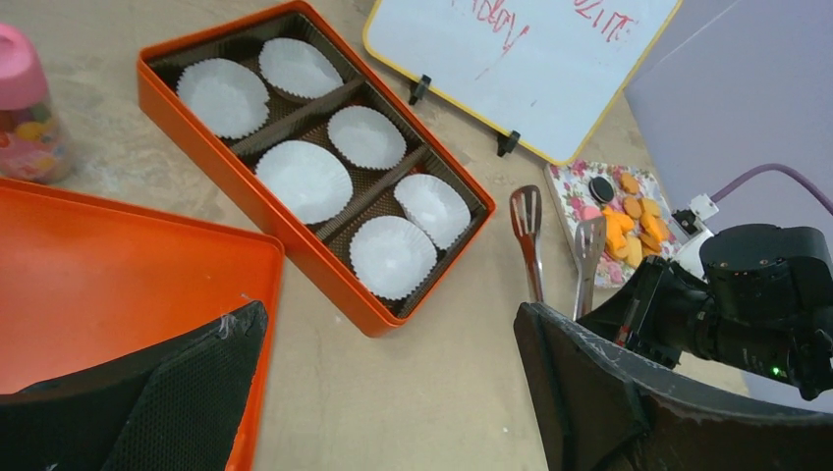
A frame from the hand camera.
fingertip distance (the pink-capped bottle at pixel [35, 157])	30.8 centimeters.
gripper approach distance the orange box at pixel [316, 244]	15.4 centimeters.
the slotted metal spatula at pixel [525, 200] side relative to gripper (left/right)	Right.
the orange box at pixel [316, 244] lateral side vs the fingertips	Left.
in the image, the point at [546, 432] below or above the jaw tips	Below.
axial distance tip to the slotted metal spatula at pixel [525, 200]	29.8 centimeters.
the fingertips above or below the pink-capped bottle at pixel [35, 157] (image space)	Below.
